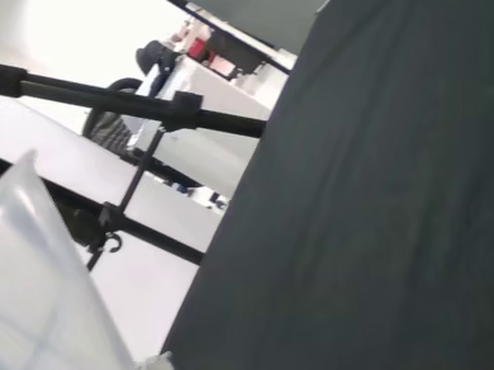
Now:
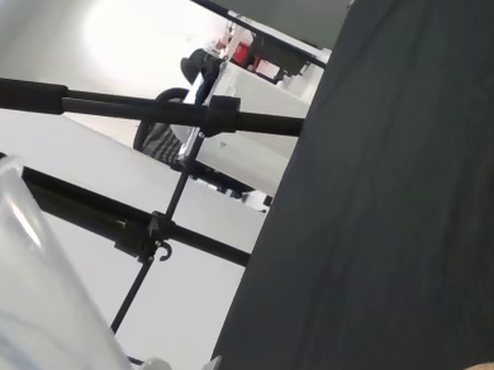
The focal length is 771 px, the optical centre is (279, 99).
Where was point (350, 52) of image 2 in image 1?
[317, 60]
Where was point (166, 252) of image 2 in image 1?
[117, 244]
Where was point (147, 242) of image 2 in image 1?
[97, 233]
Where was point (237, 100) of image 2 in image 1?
[200, 98]
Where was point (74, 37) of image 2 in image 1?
[26, 17]
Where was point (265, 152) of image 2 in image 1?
[215, 148]
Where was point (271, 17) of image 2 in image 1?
[236, 14]
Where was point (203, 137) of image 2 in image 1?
[163, 132]
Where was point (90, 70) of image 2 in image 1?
[40, 52]
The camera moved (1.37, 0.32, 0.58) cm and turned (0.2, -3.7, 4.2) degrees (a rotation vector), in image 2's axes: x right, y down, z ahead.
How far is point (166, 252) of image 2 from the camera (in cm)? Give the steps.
Match in image 1: (117, 244)
Lens distortion: small
Without the rotation = (117, 244) rotated by (-0.2, 3.7, -4.2) degrees = (179, 255)
Disparity in x = 179 - 166 = 13 px
Pixels from centre = 179 - 279 = -100 px
Depth = (focal length * move right - pixels from centre * move ahead) / disparity = (771 * 1.37 - (-100) * 0.58) / 13 = (1056.27 - (-58)) / 13 = 1114.27 / 13 = 85.7 cm
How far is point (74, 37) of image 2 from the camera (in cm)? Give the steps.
Match in image 1: (26, 17)
Lens distortion: small
Without the rotation = (26, 17) rotated by (-0.2, 3.7, -4.2) degrees = (75, 38)
Disparity in x = 75 - 74 = 1 px, too small to triangulate
Estimated depth: about 550.9 cm
